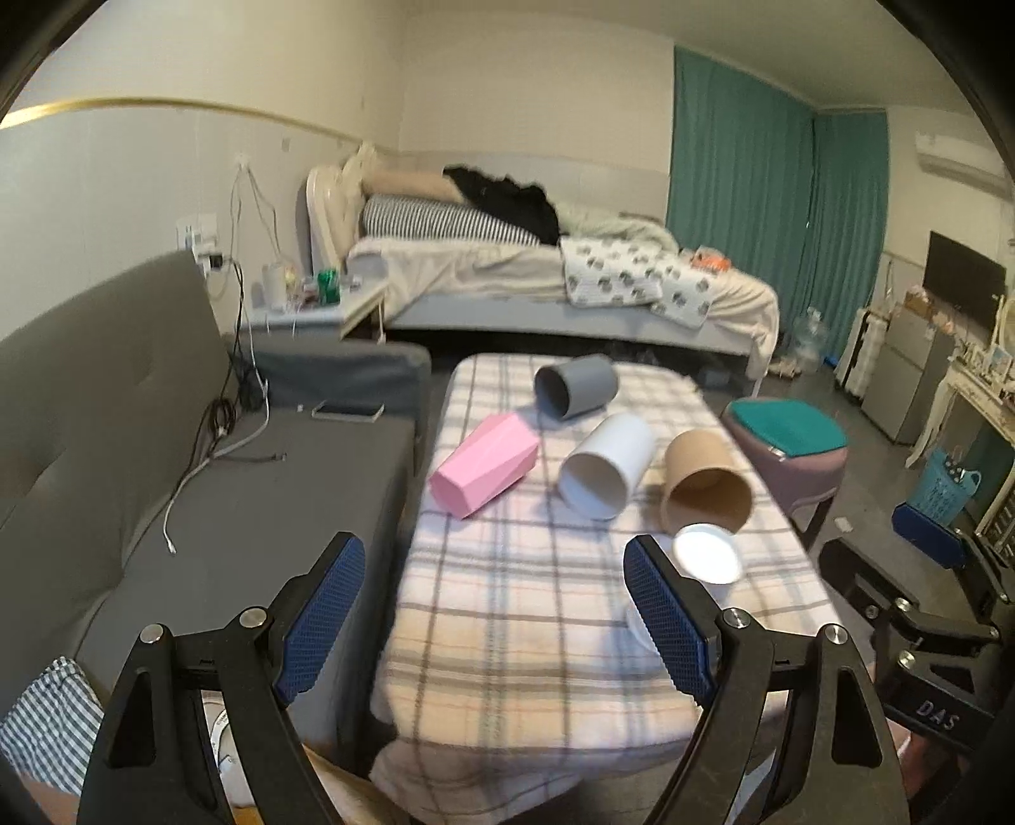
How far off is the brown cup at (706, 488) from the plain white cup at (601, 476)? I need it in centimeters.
12.1 centimeters
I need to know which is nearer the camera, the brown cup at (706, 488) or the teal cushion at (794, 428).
the brown cup
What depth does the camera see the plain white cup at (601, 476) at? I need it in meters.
0.364 meters
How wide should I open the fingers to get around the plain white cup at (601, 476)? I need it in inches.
2.5 inches
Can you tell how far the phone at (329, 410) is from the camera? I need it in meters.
0.879 meters
